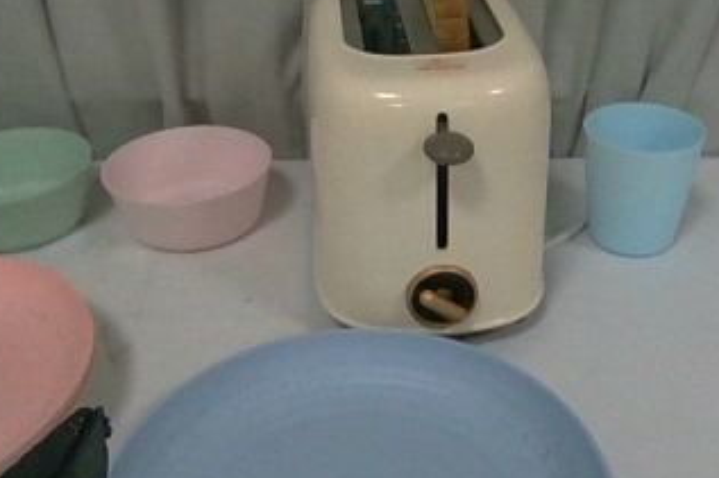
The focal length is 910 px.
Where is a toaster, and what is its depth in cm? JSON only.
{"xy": [427, 137], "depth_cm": 45.0}
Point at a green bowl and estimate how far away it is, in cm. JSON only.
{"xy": [14, 205], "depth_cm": 60.3}
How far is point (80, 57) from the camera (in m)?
0.675
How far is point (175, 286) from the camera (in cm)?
58.5
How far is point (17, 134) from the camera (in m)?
0.687
